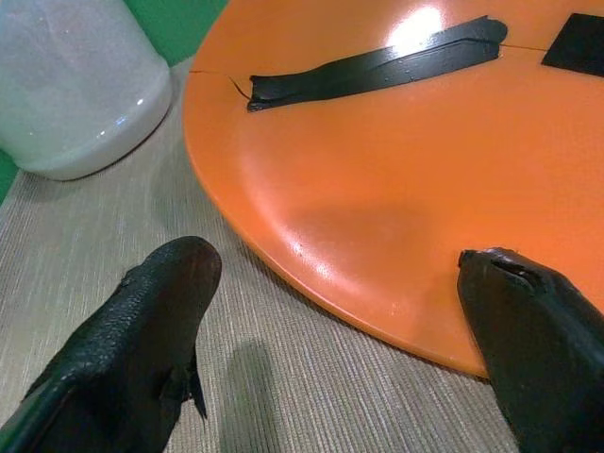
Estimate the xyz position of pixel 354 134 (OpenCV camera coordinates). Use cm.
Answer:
(1.9, -3.5, 14.8)

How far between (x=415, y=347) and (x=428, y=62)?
113 mm

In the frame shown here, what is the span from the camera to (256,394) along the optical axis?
0.375ft

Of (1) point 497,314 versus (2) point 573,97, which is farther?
(2) point 573,97

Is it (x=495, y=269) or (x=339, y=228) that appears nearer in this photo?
(x=495, y=269)

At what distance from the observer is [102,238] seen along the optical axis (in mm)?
190

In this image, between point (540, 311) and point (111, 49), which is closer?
point (540, 311)

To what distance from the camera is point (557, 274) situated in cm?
7.7

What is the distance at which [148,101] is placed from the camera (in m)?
0.237

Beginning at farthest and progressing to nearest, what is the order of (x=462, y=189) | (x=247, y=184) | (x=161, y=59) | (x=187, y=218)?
(x=161, y=59)
(x=187, y=218)
(x=247, y=184)
(x=462, y=189)

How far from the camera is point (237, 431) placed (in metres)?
0.109

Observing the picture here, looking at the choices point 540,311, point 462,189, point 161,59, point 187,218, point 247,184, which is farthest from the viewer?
point 161,59

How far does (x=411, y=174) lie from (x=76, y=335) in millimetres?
106

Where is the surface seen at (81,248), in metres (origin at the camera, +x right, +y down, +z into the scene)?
(-0.112, 0.012, 0.191)

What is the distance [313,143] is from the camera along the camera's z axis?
15.1 cm

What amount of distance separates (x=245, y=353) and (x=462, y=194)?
0.279ft

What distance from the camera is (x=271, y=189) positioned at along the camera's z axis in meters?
0.142

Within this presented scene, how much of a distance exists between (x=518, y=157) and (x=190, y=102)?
12.6 centimetres

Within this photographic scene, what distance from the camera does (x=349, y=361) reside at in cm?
11.0

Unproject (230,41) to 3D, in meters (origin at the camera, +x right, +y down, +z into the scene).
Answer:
(-0.033, -0.081, 0.171)

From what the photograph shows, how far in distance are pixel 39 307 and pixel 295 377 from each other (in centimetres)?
13.4

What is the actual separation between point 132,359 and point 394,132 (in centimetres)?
11.5

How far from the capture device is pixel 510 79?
0.446 ft
